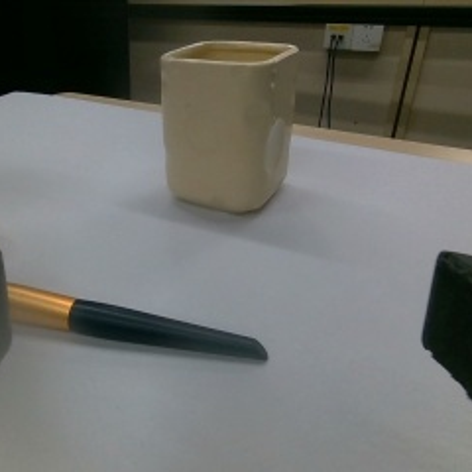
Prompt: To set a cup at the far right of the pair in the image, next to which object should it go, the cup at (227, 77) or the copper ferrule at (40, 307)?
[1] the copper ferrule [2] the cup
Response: [2]

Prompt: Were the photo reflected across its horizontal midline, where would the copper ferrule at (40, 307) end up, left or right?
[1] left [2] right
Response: [1]

